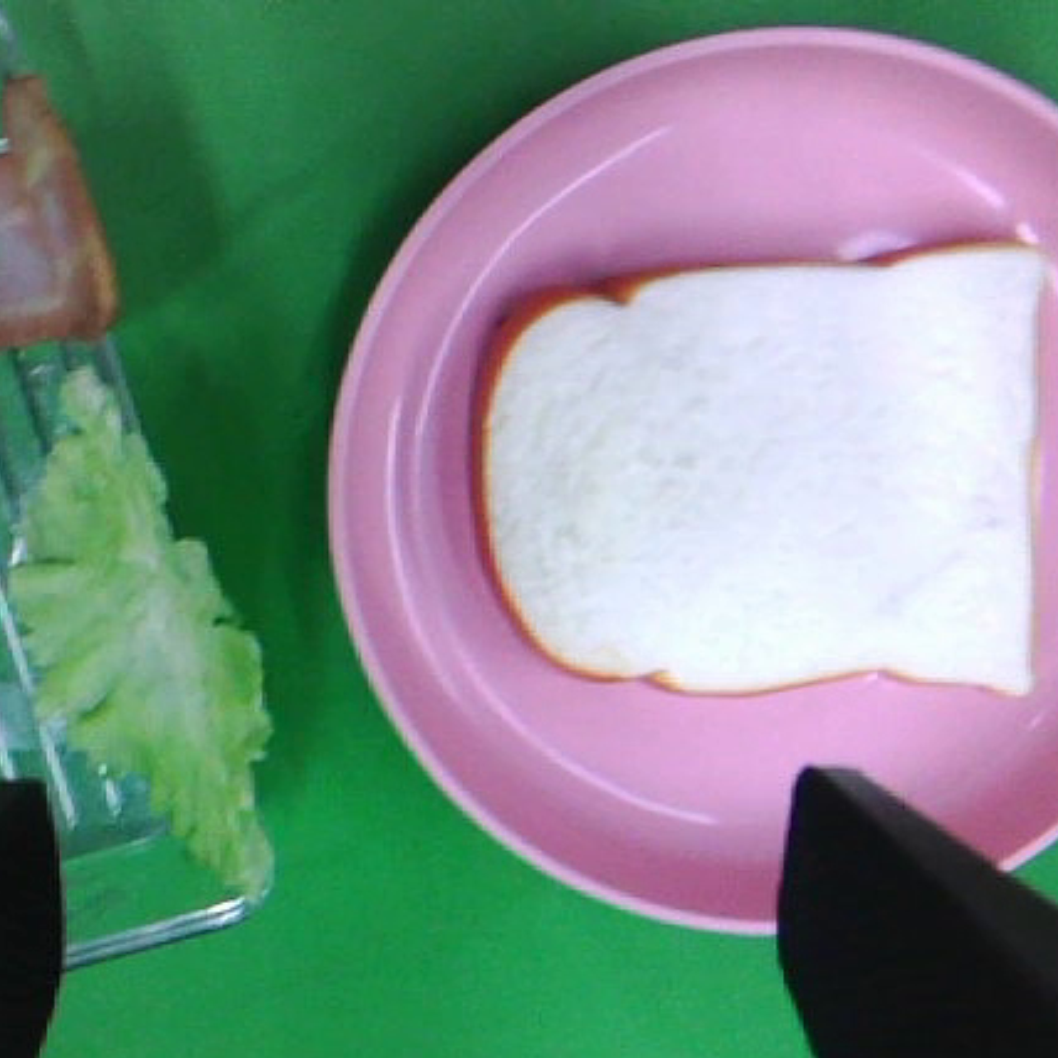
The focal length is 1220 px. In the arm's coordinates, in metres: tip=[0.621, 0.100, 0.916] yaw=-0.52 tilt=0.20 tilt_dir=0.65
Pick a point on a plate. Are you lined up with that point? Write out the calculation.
Plate: at (401, 495)
Going straight down, the gripper lands at: (350, 560)
Error right in the image ≈ 0.013 m
Error up in the image ≈ 0.012 m
Image right, in the arm's axes = (cos(yaw), sin(yaw)) = (cos(-0.52), sin(-0.52)) = (0.868, -0.497)
Image up, in the arm's axes = (-sin(yaw), cos(yaw)) = (0.497, 0.868)
Move = error right * image right + error up * image up = 0.013 * (0.868, -0.497) + 0.012 * (0.497, 0.868) = (0.017, 0.004) m
Goal = tip + move = (0.621, 0.100) + (0.017, 0.004) = (0.638, 0.104) m
Distance to move = sqrt(0.017^2 + 0.004^2) = 0.017 m
Lined up (within 0.02 m)? 0.017 < 0.02, so yes
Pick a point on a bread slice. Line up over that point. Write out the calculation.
Bread slice: at (770, 473)
Going straight down, the gripper lands at: (350, 560)
Error right in the image ≈ 0.095 m
Error up in the image ≈ 0.020 m
Image right, in the arm's axes = (cos(yaw), sin(yaw)) = (cos(-0.52), sin(-0.52)) = (0.868, -0.497)
Image up, in the arm's axes = (-sin(yaw), cos(yaw)) = (0.497, 0.868)
Move = error right * image right + error up * image up = 0.095 * (0.868, -0.497) + 0.020 * (0.497, 0.868) = (0.092, -0.030) m
Goal = tip + move = (0.621, 0.100) + (0.092, -0.030) = (0.713, 0.070) m
Distance to move = sqrt(0.092^2 + (-0.030)^2) = 0.097 m
Already lined up (within 0.02 m)? 0.097 >= 0.02, so no
